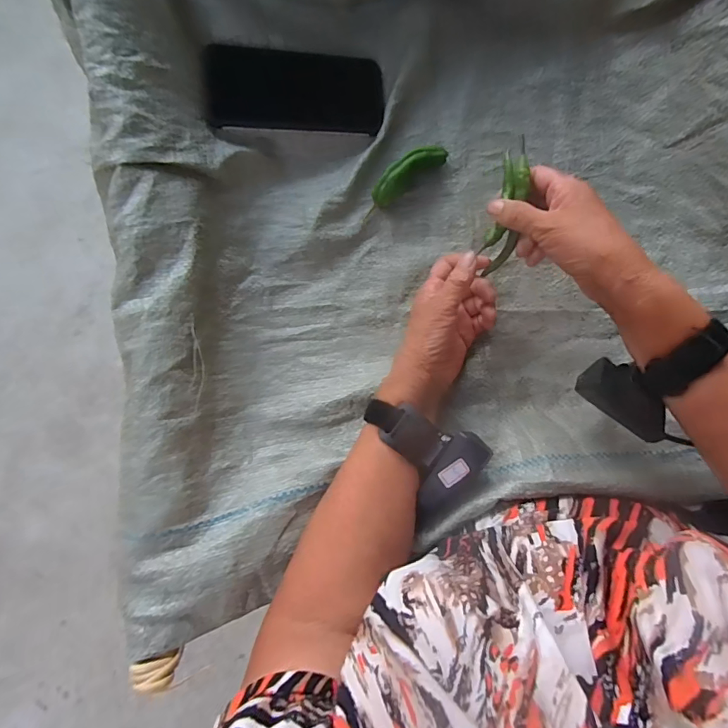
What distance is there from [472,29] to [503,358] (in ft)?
1.13

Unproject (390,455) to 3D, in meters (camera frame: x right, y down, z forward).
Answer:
(0.024, 0.070, 0.366)

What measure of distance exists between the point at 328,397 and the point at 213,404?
0.326ft

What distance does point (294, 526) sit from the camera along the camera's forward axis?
0.40 meters

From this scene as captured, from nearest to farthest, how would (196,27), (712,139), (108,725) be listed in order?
(712,139) → (196,27) → (108,725)

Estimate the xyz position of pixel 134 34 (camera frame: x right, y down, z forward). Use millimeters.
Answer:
(-192, -279, 369)

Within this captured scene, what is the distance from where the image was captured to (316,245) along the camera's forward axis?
1.463 ft

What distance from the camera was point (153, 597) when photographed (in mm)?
375

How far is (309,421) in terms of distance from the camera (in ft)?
1.41

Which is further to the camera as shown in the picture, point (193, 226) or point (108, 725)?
point (108, 725)

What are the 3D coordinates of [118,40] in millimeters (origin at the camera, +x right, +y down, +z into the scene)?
(-201, -268, 363)

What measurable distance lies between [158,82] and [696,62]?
48.6 centimetres

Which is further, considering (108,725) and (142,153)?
(108,725)

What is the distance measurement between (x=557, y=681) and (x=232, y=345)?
0.35 m

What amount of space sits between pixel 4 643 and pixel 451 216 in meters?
0.96

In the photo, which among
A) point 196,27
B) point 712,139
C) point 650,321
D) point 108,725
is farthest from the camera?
point 108,725

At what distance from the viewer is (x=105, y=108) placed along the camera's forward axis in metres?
0.37

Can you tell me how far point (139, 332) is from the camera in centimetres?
38.6

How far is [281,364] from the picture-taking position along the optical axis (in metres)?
0.45

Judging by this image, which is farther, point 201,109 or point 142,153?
point 201,109

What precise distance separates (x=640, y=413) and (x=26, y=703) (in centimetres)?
100.3

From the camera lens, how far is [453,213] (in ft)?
1.45

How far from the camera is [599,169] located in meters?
0.43
